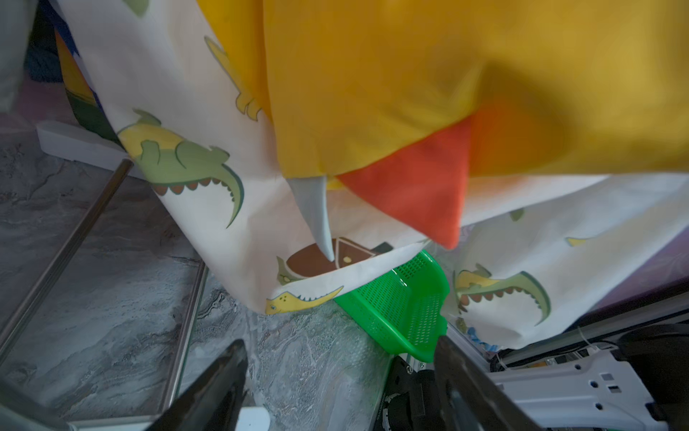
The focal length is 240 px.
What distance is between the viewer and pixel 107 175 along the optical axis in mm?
422

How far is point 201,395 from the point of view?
6.7 cm

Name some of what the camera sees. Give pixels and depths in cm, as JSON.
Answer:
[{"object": "green basket", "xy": [403, 309], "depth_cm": 59.3}]

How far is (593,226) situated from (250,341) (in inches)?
16.63

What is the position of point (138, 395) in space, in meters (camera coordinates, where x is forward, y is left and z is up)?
(0.289, 0.244, -0.206)

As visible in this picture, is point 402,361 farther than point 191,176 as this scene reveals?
Yes

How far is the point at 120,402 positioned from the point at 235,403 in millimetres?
327

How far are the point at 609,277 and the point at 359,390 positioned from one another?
0.403m

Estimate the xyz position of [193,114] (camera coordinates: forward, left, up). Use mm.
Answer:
(120, 74, 45)

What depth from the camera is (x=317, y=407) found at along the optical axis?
0.378m

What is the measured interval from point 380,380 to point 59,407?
1.438ft

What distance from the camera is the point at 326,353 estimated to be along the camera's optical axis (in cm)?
43.6

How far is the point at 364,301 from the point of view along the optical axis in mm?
435

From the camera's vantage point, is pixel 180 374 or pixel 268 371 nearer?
pixel 180 374

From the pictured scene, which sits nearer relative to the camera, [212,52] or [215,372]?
[215,372]

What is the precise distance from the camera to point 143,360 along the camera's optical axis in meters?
0.309

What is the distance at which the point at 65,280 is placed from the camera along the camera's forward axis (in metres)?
0.315

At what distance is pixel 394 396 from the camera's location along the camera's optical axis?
0.431 m
